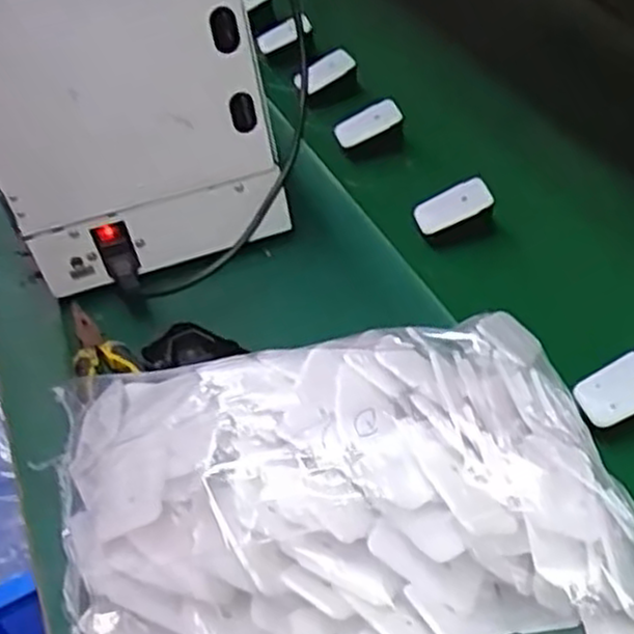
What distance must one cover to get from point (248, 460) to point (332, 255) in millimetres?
355

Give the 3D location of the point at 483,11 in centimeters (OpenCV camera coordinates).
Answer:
(35.2, -63.6, 169.0)

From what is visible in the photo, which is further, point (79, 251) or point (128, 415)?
point (79, 251)

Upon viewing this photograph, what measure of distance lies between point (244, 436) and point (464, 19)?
151.5 cm

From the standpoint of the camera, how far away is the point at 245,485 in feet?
1.400

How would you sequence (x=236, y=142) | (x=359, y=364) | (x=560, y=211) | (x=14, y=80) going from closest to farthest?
1. (x=359, y=364)
2. (x=14, y=80)
3. (x=236, y=142)
4. (x=560, y=211)

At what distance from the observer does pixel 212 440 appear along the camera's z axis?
0.454 meters

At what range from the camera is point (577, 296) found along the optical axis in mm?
1034

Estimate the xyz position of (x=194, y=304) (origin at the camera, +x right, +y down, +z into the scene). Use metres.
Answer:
(-0.111, -0.010, 0.756)

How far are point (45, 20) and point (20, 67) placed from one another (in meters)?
0.042

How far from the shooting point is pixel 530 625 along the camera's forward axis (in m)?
0.431

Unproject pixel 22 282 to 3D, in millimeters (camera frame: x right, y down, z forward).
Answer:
(-265, -29, 766)

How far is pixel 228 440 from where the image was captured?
453 mm

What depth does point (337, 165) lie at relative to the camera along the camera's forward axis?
0.871 meters

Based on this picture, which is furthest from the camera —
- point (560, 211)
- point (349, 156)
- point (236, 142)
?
point (560, 211)

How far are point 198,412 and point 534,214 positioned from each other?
0.661 metres

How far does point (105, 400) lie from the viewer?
21.78 inches

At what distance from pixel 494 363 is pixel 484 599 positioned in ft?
0.482

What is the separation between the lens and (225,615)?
426mm

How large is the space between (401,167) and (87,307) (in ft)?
1.218

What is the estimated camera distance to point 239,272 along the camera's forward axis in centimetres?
74.8

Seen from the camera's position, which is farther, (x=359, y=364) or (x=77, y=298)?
(x=77, y=298)

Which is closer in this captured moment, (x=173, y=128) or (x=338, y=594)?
(x=338, y=594)
